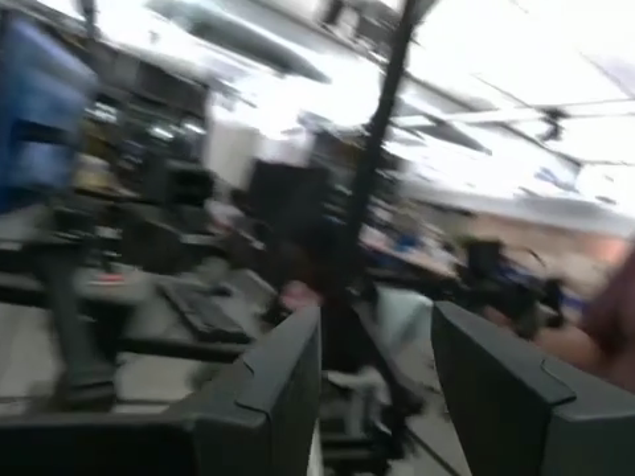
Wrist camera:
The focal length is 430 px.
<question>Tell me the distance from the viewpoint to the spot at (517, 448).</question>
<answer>roughly 6.4 cm</answer>
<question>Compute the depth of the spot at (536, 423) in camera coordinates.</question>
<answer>roughly 5.9 cm</answer>
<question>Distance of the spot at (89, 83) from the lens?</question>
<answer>roughly 142.0 cm</answer>
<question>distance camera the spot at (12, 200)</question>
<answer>roughly 106.9 cm</answer>
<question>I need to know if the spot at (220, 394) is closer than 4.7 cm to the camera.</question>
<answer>nope</answer>
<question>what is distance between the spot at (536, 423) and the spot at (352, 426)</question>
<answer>roughly 94.0 cm</answer>
